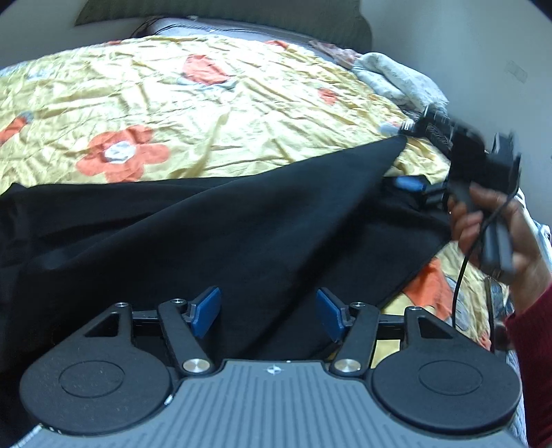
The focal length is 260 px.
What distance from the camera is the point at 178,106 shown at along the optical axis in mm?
294

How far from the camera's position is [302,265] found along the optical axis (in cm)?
18.3

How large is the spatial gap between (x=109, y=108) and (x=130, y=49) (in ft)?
1.025

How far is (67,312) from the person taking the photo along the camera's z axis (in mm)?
111

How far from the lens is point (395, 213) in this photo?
0.274 m

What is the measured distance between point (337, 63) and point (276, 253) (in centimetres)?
119.9

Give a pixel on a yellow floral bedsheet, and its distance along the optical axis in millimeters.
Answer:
(242,103), 344 millimeters

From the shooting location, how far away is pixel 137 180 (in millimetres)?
206

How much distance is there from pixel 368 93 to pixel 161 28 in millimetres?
855

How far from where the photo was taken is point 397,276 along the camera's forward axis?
0.225m

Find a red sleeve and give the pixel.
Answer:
[533,362]

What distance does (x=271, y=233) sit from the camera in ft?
0.636

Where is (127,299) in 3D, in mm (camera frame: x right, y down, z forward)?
(-90, 42, 136)

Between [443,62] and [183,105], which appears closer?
[183,105]

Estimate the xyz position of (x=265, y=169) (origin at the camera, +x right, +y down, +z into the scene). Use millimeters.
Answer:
(-9, -65, 268)

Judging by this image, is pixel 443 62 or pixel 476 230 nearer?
pixel 476 230

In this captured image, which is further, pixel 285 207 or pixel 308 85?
pixel 308 85

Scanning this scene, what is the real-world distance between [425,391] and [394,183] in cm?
31.0

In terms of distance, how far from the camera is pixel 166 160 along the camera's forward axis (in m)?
0.231

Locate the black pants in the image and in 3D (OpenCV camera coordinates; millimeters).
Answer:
[214, 234], at (-41, 3, 177)
